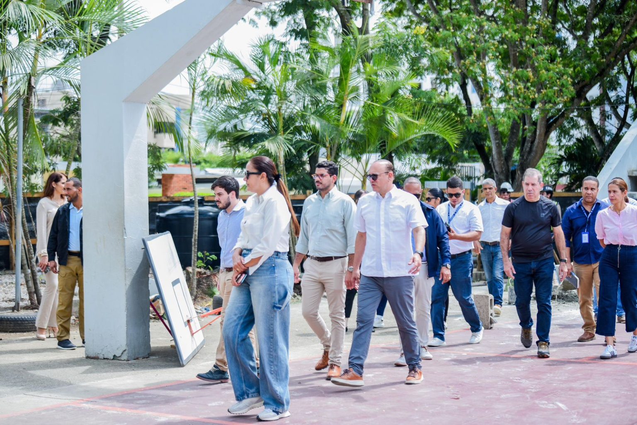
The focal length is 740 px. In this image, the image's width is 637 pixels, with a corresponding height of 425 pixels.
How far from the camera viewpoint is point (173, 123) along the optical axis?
10719 millimetres

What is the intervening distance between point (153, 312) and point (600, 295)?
589 centimetres

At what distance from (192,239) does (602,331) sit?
8.49 meters

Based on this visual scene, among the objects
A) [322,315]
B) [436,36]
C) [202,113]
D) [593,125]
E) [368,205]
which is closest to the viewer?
[368,205]

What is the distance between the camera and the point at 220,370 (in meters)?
6.84

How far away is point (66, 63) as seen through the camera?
10273 mm

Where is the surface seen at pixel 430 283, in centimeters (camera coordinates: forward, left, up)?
(820, -124, -79)

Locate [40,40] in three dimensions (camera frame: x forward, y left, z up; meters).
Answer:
(10.23, 3.82, 2.37)

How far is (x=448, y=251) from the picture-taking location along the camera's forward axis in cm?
809

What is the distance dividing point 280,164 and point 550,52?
29.8 ft

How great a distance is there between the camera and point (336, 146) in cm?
1416

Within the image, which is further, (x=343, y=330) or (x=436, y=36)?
(x=436, y=36)

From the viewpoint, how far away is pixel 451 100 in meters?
21.3

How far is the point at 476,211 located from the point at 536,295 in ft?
4.70

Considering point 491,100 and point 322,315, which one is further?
point 491,100

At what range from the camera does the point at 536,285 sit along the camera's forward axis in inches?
325

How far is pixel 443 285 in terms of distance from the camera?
8938 millimetres

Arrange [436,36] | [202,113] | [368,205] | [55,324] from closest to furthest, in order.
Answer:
[368,205], [55,324], [202,113], [436,36]

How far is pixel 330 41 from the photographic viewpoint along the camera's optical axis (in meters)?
14.5

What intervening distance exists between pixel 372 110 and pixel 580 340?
6568mm

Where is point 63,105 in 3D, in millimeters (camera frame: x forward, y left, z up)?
(17891, 6134, 2565)

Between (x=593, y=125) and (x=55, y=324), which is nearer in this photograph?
(x=55, y=324)

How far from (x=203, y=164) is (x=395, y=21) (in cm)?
3361
